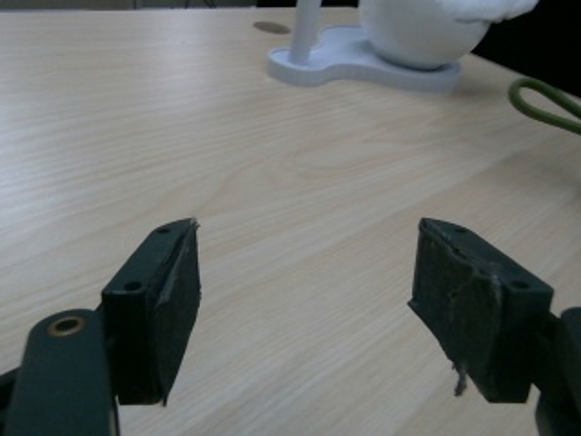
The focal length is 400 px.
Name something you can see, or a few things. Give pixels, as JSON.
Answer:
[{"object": "keyring", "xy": [549, 102]}]

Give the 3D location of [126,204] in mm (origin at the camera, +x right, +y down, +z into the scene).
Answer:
(-86, -7, 202)

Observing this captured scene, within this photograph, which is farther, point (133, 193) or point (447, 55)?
point (447, 55)

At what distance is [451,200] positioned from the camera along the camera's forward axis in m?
0.264

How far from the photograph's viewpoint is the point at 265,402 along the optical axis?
13.9 cm

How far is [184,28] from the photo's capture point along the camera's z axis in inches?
17.17

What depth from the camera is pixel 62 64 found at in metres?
0.313

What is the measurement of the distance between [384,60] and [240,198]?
288mm

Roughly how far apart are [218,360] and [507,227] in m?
0.200

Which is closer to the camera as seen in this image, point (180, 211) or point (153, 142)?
point (180, 211)

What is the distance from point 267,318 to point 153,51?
30.9 cm

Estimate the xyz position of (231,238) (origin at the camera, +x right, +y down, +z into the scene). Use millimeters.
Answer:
(-30, 11, 198)

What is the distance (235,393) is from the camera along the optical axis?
139mm

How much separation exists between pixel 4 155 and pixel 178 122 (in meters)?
0.107

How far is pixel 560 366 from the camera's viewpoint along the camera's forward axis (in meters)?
0.065

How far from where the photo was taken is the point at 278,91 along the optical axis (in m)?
0.347

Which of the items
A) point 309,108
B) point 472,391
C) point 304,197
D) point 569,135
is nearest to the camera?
point 472,391

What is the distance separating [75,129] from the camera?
0.802 feet
